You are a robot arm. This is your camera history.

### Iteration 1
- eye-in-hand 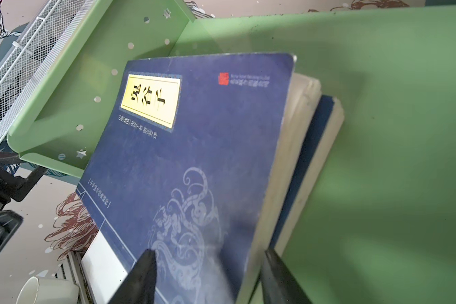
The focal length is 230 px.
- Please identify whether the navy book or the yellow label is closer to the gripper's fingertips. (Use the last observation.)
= navy book

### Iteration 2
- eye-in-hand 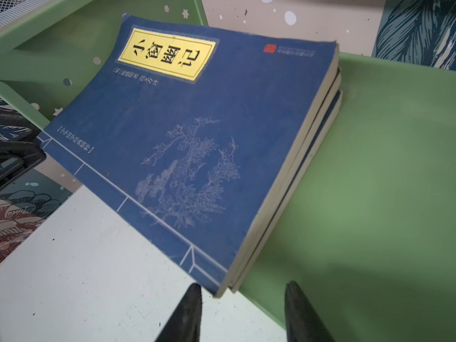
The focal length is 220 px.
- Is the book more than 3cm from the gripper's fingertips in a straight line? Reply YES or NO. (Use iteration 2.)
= YES
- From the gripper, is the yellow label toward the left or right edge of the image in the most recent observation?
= left
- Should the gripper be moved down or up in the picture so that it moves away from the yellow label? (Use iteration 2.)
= down
